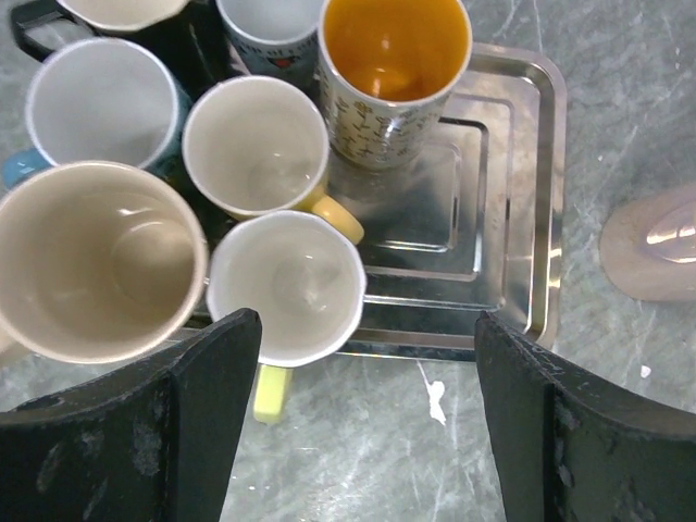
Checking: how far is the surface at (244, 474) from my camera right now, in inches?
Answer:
13.8 in
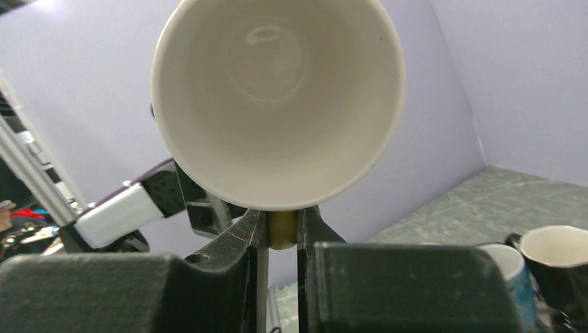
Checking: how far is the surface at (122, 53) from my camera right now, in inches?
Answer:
27.4 in
